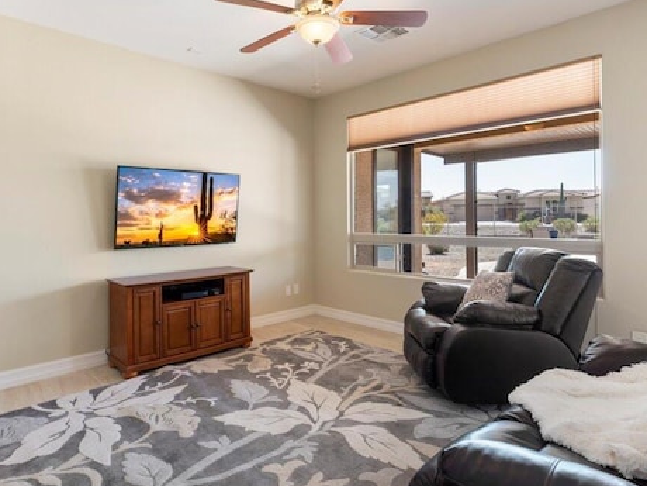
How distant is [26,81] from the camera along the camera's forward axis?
311cm

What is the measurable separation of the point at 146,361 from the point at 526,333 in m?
2.87

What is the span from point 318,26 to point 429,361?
2.35 meters

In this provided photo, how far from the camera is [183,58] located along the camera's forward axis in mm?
3947

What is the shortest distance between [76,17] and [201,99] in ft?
4.64

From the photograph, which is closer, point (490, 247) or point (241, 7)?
point (241, 7)

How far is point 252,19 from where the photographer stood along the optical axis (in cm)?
323

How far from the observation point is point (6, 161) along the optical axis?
305cm

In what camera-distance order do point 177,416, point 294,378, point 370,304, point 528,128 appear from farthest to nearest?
1. point 370,304
2. point 528,128
3. point 294,378
4. point 177,416

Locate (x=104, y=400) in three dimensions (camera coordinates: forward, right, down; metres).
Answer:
(2.89, -1.57, 1.13)

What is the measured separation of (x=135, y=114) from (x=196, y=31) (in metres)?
0.99

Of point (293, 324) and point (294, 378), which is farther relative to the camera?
point (293, 324)

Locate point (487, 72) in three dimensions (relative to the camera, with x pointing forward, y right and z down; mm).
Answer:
(4015, 1531, -1613)

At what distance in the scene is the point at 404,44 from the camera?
12.6ft

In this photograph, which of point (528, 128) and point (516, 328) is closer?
point (516, 328)

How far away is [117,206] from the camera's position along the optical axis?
358 cm

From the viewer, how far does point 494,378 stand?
283 centimetres

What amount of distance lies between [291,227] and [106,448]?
3391 mm

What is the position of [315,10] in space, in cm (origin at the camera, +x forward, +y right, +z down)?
(247, -5, -141)

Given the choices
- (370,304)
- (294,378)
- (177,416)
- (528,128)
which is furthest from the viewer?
(370,304)

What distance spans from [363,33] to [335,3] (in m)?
1.26

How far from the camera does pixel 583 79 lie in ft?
11.8

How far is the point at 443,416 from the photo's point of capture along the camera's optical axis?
110 inches
